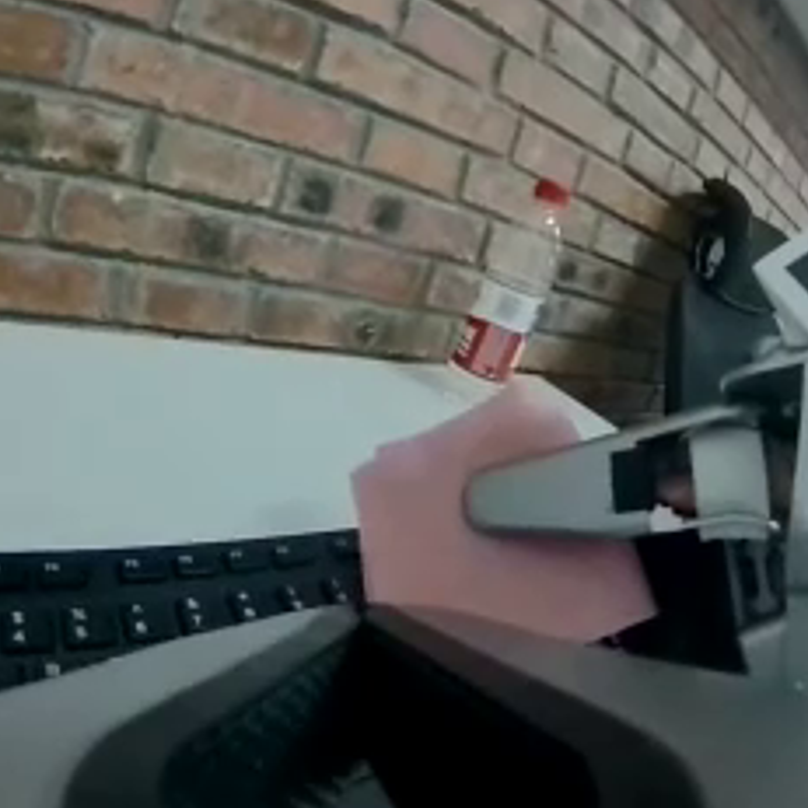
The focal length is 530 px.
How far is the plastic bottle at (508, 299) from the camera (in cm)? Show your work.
Real size ≈ 19.2 cm
Endpoints: (482, 378), (548, 183)
Size in the image = √((548 - 482)² + (378 - 183)²) = 206 px
Distance from the camera = focal length × real size / size in the image = 530 × 19.2 / 206 = 49.4 cm
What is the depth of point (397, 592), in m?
0.203
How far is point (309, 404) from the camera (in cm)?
41.5
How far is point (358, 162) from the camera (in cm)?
46.5
